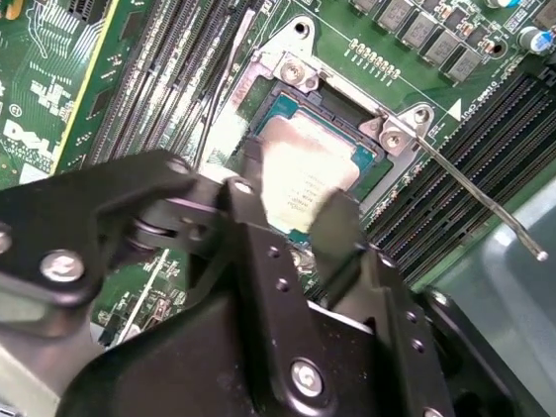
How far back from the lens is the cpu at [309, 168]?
6.2 in
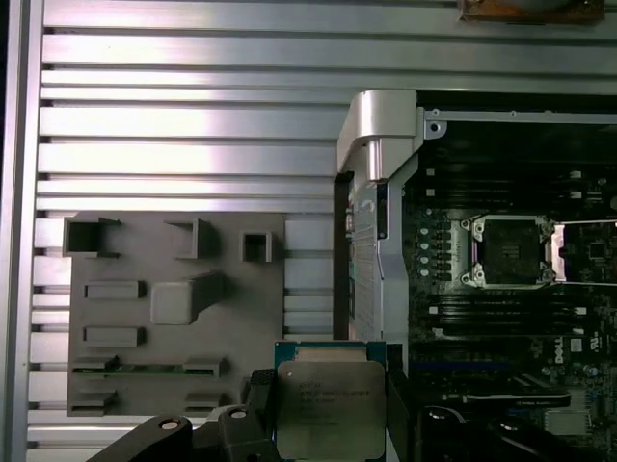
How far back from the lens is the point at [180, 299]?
10.1 in
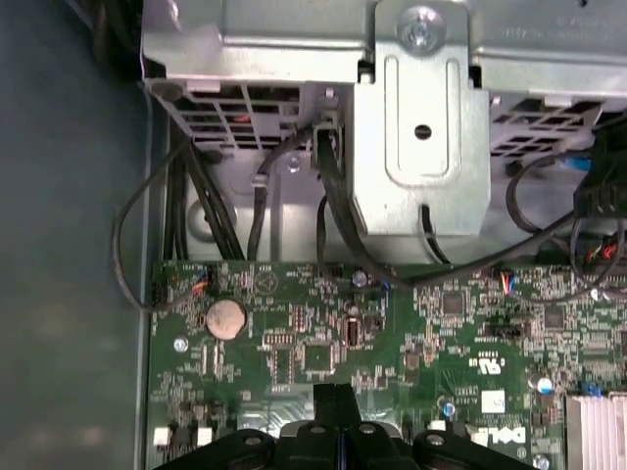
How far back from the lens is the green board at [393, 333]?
8.3 in
